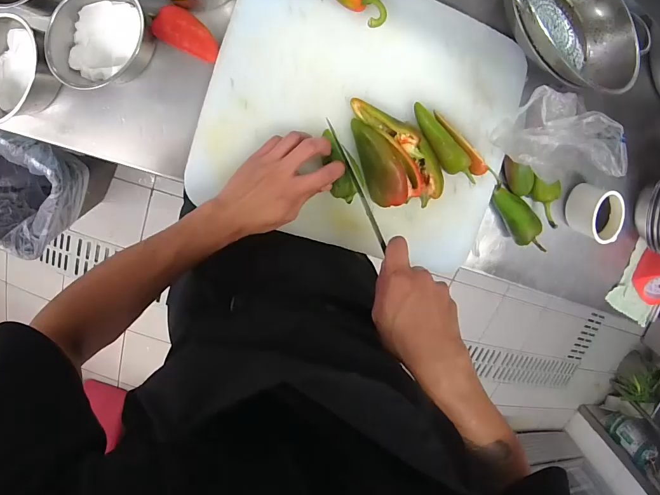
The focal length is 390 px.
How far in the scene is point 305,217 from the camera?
504 mm

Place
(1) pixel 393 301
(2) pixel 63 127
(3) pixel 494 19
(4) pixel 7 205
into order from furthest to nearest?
(4) pixel 7 205
(3) pixel 494 19
(2) pixel 63 127
(1) pixel 393 301

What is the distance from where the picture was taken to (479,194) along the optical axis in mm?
508

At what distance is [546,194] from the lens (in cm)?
51.7

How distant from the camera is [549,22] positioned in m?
0.434

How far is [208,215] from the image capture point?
0.402 metres

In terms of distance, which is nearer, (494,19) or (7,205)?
(494,19)

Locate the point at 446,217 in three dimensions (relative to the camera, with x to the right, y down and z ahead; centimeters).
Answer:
(15.5, -3.8, 50.5)

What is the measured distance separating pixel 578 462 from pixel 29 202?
10.069ft

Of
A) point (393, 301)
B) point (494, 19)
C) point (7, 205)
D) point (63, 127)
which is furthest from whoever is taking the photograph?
point (7, 205)

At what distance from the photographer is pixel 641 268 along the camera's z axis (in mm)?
649

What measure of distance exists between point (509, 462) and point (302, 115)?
0.442 meters

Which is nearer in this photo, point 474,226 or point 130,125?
point 130,125

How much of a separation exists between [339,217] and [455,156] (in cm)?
16.5

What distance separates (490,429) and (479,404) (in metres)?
0.031

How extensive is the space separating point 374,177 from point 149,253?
0.264m

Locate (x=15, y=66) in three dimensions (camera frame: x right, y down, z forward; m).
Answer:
(-0.425, -0.245, 0.365)

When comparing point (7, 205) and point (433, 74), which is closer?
point (433, 74)

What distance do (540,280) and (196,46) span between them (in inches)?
25.08

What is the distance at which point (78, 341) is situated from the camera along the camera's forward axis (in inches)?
11.93

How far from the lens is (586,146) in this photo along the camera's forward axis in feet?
1.031

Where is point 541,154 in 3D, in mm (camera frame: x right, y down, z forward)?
(213, -88, 345)

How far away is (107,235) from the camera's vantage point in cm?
131.6
